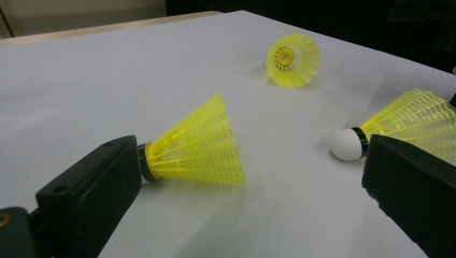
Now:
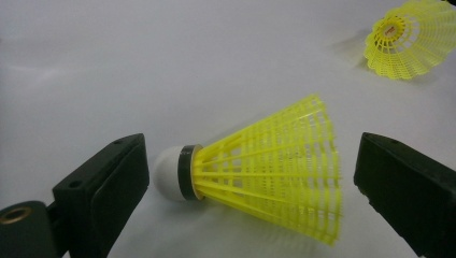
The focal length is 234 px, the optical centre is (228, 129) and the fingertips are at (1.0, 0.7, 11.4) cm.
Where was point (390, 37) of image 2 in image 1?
[286, 61]
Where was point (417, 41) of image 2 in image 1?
[302, 61]
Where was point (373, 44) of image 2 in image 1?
[275, 67]
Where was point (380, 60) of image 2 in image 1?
[281, 77]
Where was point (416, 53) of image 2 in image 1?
[303, 68]
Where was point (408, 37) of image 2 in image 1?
[296, 59]
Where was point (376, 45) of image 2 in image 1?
[278, 67]
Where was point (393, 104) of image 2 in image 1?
[293, 104]
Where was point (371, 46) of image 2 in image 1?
[273, 68]
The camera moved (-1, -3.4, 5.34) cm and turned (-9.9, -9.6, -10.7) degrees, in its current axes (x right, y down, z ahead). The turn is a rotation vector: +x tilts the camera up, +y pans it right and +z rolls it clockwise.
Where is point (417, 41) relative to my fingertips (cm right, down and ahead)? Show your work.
Match in image 1: (302, 61)
Lens distortion: small
With the camera's turn undone = (302, 61) rotated by (9.9, 9.6, 10.7) degrees = (372, 29)
Disparity in x = 372 - 417 = -45 px
Pixels from centre = 372 - 228 = 144 px
Depth = (focal length * move right - pixels from centre * move ahead) / disparity = (234 * (-1) - 144 * 5.34) / (-45) = (-234 - 768.96) / (-45) = -1002.96 / (-45) = 22.3 cm
Right of the camera: about 18.3 cm
Down from the camera: about -8.4 cm
Offset = (right, down, depth) - fingertips = (18.3, -8.4, 22.3) - (1.0, 0.7, 11.4) = (17.3, -9.1, 10.9) cm
Between the fingers? no
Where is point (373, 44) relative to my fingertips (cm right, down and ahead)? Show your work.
Match in image 1: (275, 67)
Lens distortion: small, but the point shifts too little to triangulate reliably
Depth: about 22.2 cm
Right of the camera = (x - centre x) * depth / focal length = (373 - 228) * 22.2 / 234 = 13.8 cm
Down from the camera = (y - centre y) * depth / focal length = (44 - 129) * 22.2 / 234 = -8.1 cm
Offset = (right, down, depth) - fingertips = (13.8, -8.1, 22.2) - (1.0, 0.7, 11.4) = (12.8, -8.8, 10.8) cm
Between the fingers? no
